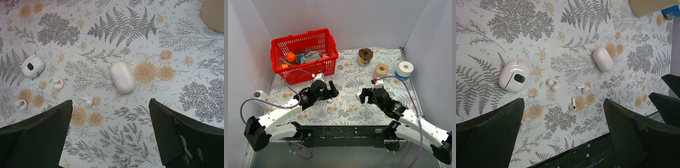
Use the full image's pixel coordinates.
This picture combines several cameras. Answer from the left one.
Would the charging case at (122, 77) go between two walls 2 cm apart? no
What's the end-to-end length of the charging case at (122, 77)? about 6.7 cm
